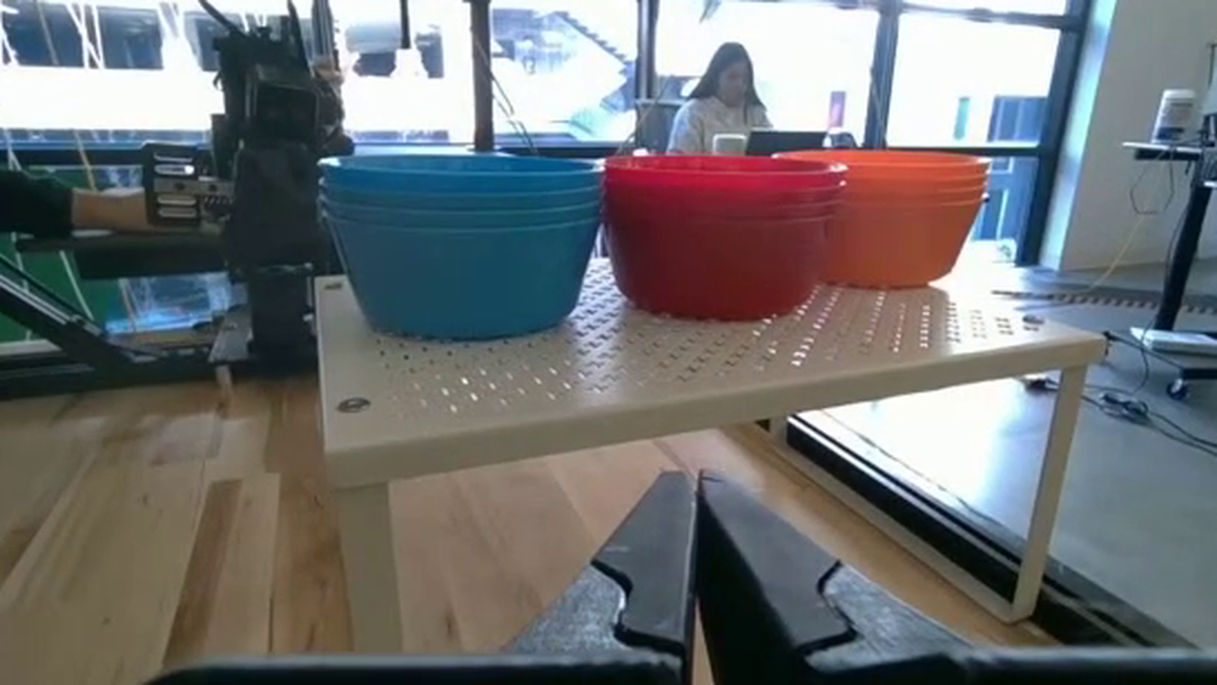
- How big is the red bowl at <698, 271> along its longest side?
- 9 cm
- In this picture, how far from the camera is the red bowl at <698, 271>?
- 30 cm
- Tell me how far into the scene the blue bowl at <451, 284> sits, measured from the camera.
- 26 cm
